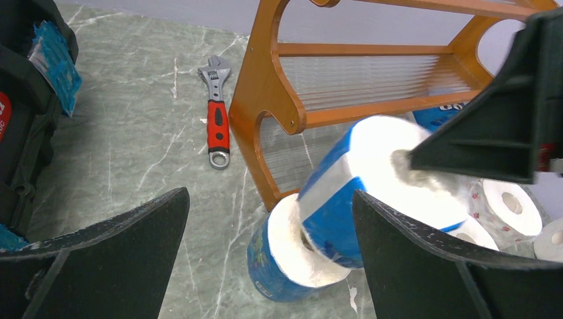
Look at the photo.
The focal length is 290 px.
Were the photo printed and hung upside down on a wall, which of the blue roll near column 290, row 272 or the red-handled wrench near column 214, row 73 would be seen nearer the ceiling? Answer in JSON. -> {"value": "the blue roll"}
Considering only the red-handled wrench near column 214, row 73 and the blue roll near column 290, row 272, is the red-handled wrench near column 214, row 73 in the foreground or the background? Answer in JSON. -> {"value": "the background"}
